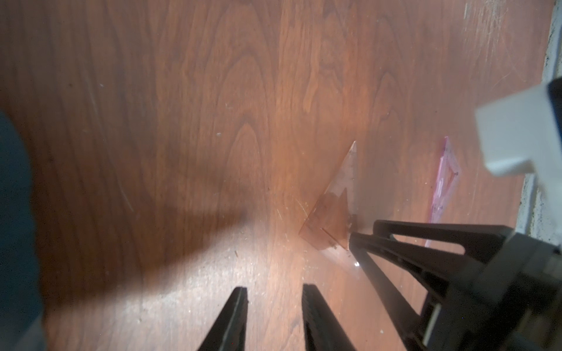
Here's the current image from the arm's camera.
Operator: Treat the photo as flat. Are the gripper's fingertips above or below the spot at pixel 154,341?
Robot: In the photo, the gripper's fingertips are above the spot at pixel 154,341.
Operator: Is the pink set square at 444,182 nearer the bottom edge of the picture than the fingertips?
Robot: No.
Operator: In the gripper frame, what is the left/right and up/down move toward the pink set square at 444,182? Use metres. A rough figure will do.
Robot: The sideways and vertical offset from the gripper's axis to the pink set square at 444,182 is 0.21 metres right and 0.03 metres down.
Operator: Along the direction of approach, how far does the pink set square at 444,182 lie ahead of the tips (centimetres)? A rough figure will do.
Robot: The gripper's remaining advance to be level with the pink set square at 444,182 is 15 centimetres.
